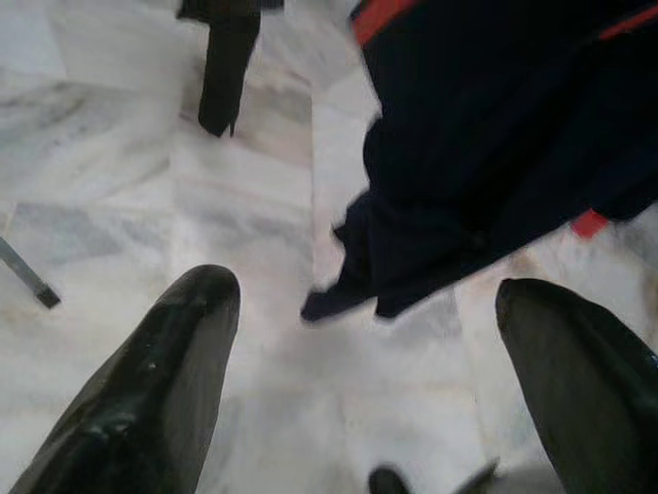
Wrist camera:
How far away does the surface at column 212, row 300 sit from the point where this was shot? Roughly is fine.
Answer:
0.08 m from the camera.
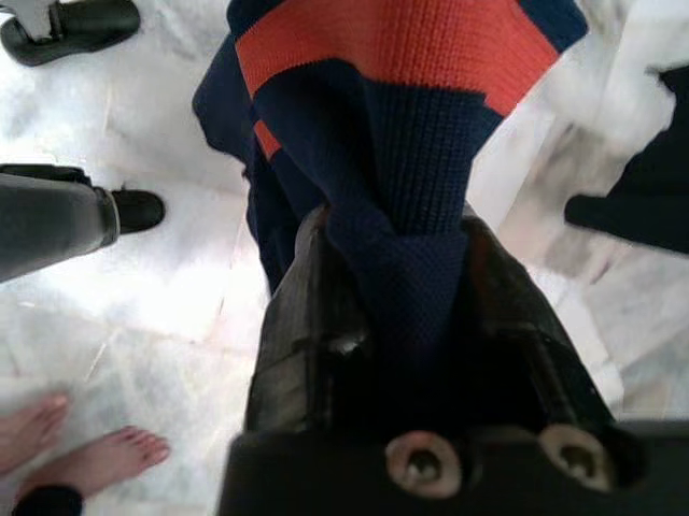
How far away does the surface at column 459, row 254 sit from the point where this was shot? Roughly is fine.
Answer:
0.06 m from the camera.
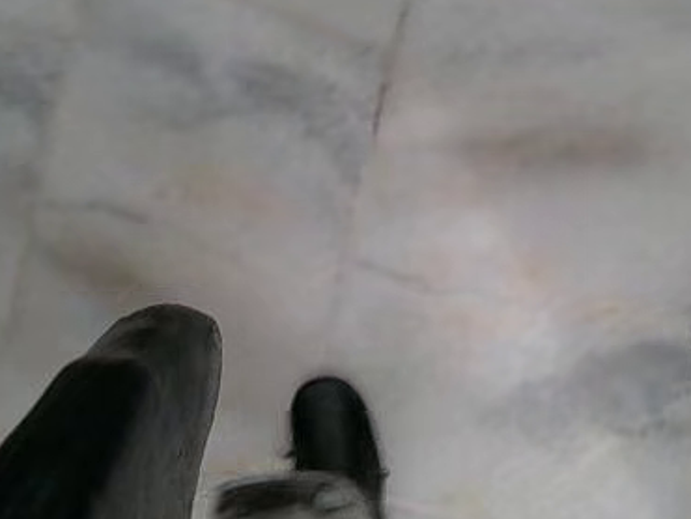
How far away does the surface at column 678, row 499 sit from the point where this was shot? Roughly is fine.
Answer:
0.63 m from the camera.
